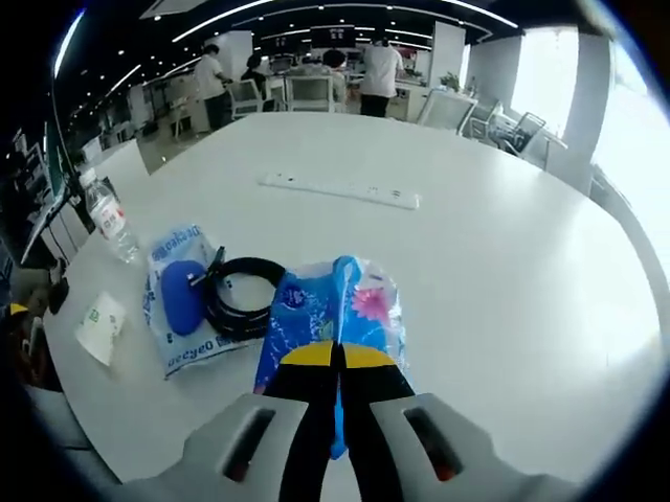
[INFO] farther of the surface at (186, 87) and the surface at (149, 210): The surface at (186, 87).
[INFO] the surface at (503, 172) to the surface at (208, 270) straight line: 755 millimeters.
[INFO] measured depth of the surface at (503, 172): 511 millimeters.
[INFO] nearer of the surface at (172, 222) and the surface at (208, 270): The surface at (208, 270).
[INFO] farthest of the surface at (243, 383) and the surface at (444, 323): The surface at (444, 323).
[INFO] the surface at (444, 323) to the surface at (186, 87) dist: 5191 millimeters.
